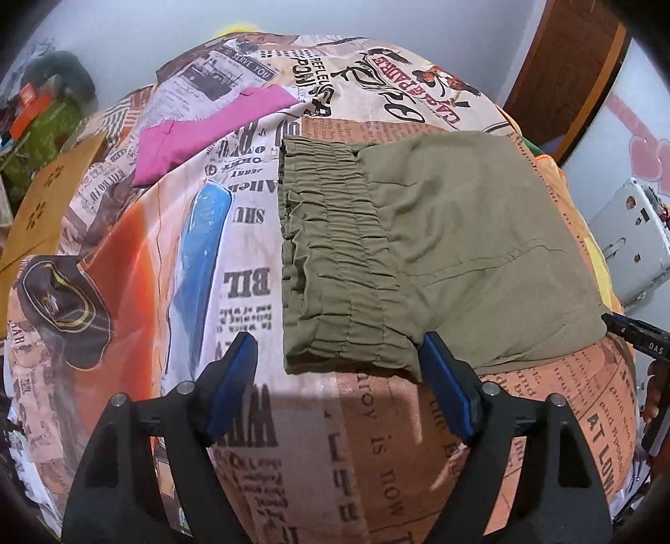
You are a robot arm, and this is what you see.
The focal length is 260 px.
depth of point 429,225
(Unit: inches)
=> Depth: 6.2 inches.
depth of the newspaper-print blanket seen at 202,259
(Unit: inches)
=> Depth: 6.3 inches.
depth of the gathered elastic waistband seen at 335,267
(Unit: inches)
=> Depth: 4.7 inches.
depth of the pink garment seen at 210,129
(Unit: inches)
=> Depth: 11.1 inches.
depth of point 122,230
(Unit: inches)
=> Depth: 6.9 inches.
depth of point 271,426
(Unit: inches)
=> Depth: 3.7 inches.
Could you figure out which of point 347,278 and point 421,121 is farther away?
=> My answer is point 421,121.
